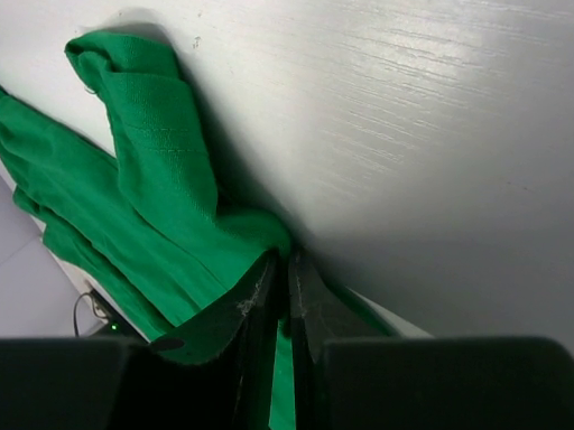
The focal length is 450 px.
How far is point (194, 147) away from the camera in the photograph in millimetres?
137

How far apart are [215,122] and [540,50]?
96 millimetres

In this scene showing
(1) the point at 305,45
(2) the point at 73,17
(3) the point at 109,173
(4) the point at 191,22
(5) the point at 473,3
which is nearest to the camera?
(5) the point at 473,3

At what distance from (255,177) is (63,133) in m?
0.16

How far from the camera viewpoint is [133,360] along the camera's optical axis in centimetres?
3.4

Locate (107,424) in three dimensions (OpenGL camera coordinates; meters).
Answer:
(-0.012, -0.014, -0.031)

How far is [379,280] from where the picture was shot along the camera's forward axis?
0.428 feet

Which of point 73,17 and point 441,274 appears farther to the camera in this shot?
point 73,17

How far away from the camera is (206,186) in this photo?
0.14 metres

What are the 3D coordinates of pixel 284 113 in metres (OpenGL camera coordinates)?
(-0.001, 0.026, -0.113)

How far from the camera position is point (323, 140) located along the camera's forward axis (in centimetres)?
10.9

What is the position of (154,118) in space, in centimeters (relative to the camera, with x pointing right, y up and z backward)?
(-3.9, 2.9, -13.1)

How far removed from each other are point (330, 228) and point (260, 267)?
0.02 meters

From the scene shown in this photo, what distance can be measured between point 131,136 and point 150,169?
1.4 cm

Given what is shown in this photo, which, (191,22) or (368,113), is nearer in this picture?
(368,113)

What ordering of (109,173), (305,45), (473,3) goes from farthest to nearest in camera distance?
(109,173), (305,45), (473,3)

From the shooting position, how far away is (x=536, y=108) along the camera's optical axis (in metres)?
0.07

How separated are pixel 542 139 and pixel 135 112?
4.29 inches

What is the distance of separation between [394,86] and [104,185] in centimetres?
19.5

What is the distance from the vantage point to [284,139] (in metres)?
0.12

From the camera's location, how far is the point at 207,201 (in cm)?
14.4

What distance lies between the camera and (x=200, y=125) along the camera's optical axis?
0.14 metres

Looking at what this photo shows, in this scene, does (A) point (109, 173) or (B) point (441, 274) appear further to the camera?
(A) point (109, 173)
